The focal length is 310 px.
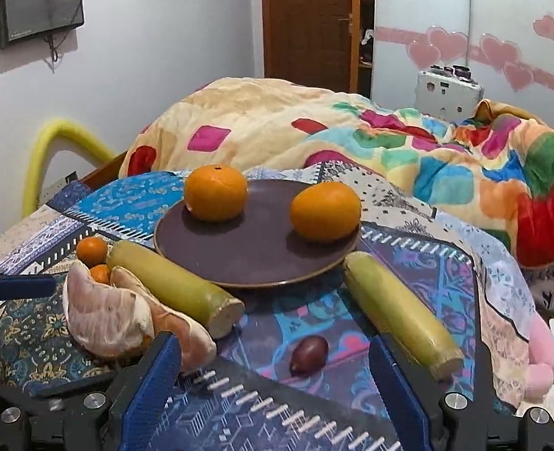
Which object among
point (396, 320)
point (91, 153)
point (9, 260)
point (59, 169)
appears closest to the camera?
point (396, 320)

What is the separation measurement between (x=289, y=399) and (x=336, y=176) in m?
0.372

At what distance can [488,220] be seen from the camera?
1.477 ft

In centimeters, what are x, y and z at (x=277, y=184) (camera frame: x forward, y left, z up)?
(37.9, -0.1, 5.0)

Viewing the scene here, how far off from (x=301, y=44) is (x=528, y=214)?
2.499 m

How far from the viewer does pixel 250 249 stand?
11.27 inches

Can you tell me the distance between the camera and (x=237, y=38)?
229.9cm

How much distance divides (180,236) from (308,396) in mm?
195

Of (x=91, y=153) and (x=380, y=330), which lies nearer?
(x=380, y=330)

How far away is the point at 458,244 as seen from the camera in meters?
0.290

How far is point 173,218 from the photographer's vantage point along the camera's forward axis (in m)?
0.317

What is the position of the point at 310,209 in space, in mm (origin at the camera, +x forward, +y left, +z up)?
(267, -28, 13)

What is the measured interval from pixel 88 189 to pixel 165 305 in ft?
1.967

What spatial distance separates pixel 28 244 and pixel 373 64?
207.1cm

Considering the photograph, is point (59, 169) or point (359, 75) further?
point (359, 75)

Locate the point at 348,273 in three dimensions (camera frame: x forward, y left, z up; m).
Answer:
(0.230, -0.053, -0.035)

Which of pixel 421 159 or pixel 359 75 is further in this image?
pixel 359 75

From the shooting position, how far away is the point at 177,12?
1.585 metres

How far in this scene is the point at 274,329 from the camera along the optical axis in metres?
0.213

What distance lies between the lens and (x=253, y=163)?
1.988 feet

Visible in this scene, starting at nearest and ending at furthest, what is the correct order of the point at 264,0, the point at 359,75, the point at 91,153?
the point at 91,153
the point at 359,75
the point at 264,0

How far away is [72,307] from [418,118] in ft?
3.573

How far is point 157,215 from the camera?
1.171ft
